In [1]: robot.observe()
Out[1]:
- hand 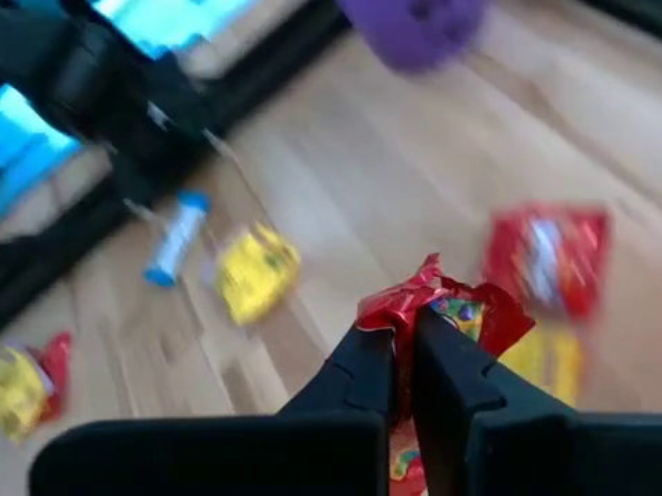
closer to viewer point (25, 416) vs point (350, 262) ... point (350, 262)
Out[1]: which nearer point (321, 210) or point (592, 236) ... point (592, 236)
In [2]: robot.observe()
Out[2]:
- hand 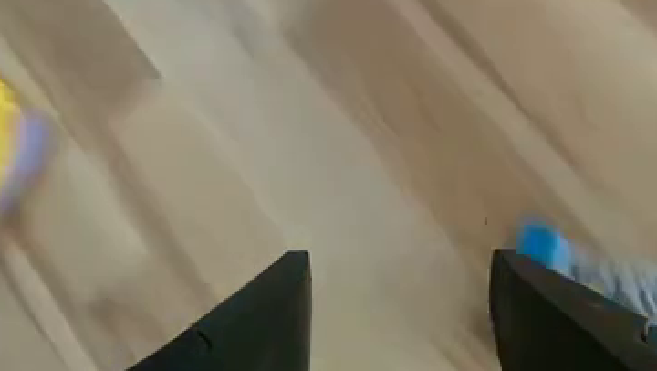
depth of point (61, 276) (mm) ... 234
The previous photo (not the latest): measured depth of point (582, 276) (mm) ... 254
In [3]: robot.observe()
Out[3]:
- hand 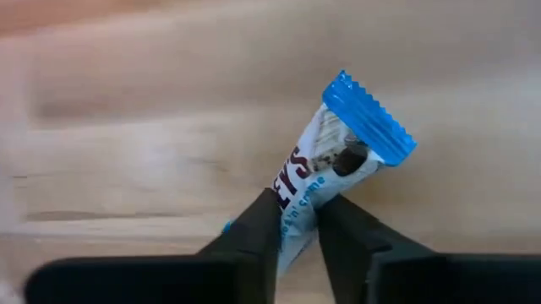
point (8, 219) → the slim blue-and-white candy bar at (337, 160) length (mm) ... 179
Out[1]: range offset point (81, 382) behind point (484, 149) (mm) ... 100
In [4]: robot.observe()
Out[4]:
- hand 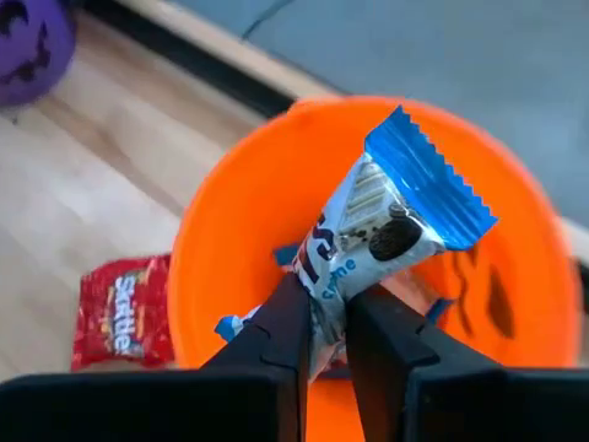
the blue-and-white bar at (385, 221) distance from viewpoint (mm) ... 81
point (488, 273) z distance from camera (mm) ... 189
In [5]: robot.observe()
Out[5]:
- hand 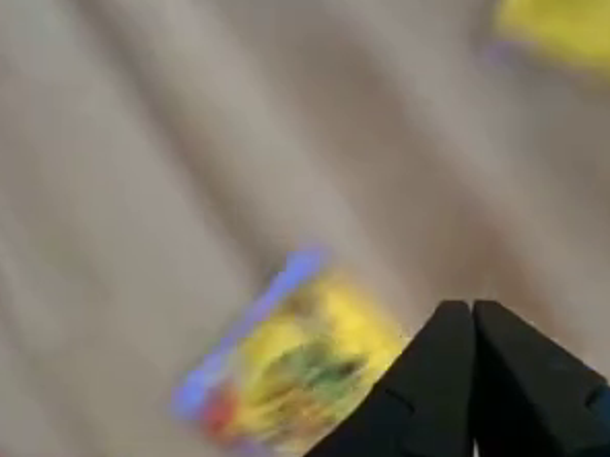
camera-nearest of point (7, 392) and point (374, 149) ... point (374, 149)
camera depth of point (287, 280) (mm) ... 248
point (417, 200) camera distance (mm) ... 233
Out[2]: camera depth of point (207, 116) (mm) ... 224
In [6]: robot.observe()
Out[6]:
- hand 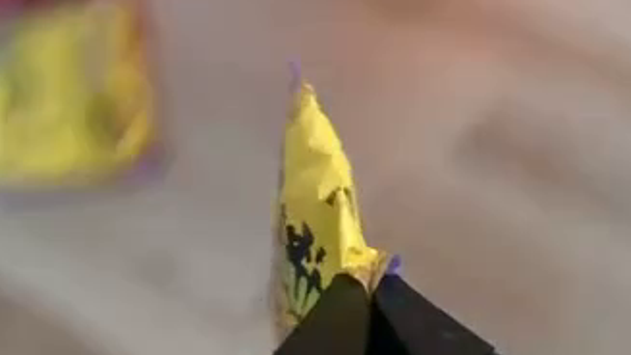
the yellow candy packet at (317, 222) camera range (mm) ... 121
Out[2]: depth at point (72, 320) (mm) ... 231
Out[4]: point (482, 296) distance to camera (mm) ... 196
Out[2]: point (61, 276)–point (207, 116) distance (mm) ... 85
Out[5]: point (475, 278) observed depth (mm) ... 227
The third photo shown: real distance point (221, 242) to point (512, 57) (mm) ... 116
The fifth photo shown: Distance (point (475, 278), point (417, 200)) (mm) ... 34
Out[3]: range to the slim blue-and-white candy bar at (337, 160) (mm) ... 81
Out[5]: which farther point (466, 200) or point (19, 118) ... point (19, 118)
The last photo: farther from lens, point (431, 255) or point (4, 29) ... point (4, 29)
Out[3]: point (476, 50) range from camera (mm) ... 98
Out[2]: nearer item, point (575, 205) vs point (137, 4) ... point (575, 205)
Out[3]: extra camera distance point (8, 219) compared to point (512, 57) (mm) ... 51
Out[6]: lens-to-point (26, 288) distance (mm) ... 270
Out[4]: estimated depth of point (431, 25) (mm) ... 1237
